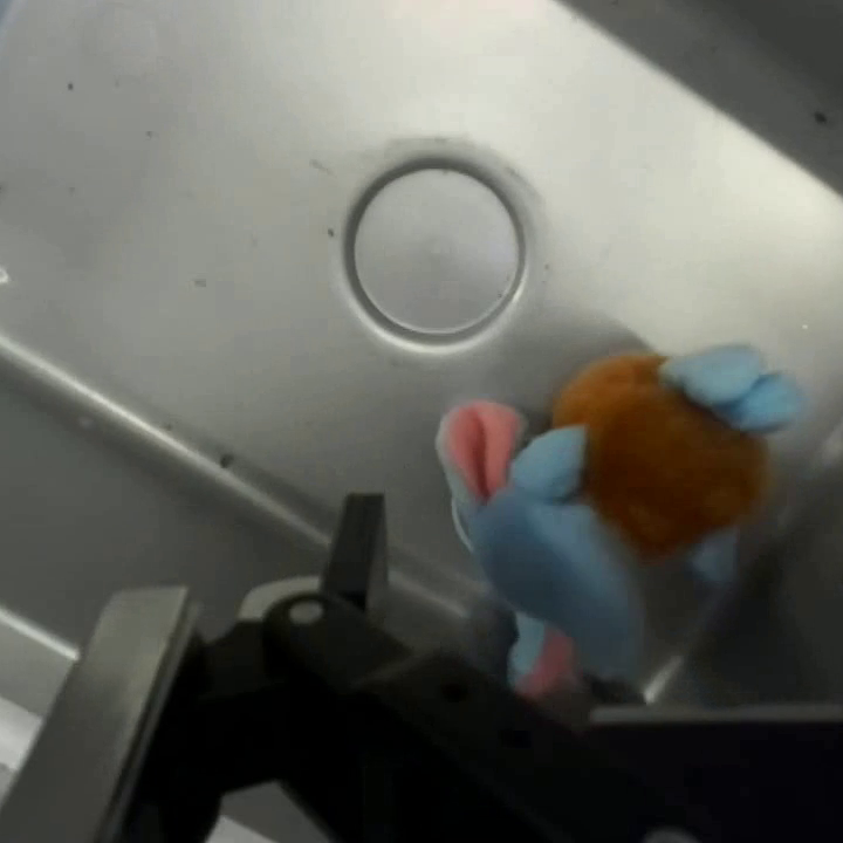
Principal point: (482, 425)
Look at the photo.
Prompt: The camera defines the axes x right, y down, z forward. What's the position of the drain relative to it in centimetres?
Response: [-0.9, -3.9, 19.6]

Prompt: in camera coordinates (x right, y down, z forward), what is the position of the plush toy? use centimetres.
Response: [3.2, 1.4, 17.5]

